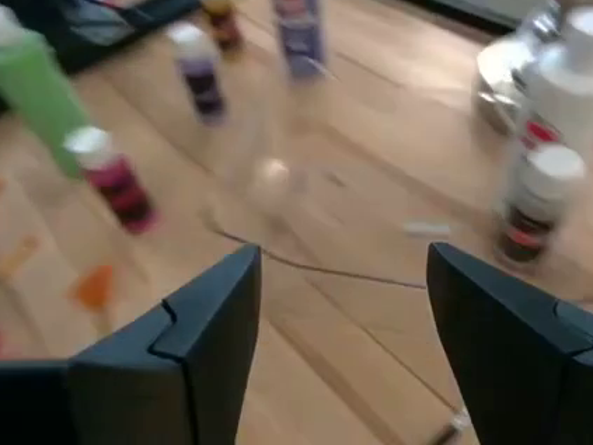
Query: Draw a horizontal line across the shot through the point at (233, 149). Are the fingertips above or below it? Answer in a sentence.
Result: The fingertips appear below the point at (233, 149) in the shot.
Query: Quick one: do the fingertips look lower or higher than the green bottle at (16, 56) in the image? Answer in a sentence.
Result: The fingertips are lower in the image.
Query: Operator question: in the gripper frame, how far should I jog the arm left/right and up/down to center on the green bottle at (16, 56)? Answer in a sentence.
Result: Move 24.3 cm left and 2.7 cm up.
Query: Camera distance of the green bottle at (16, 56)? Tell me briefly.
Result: Depth: 35.5 cm.
